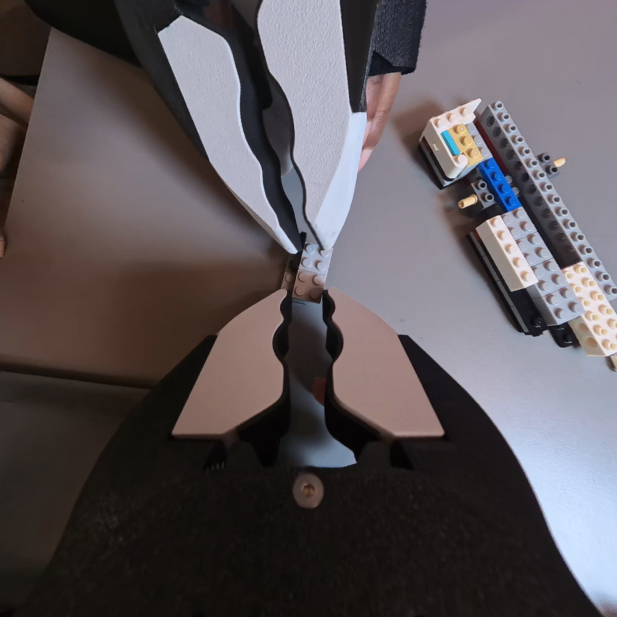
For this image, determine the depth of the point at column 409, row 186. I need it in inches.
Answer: Around 6.4 inches.
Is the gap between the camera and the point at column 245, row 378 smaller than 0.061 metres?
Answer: No
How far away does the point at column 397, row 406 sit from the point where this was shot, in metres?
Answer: Around 0.070 metres.
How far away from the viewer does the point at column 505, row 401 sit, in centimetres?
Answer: Around 14.4 centimetres.
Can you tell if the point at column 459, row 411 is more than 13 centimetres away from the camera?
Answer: No
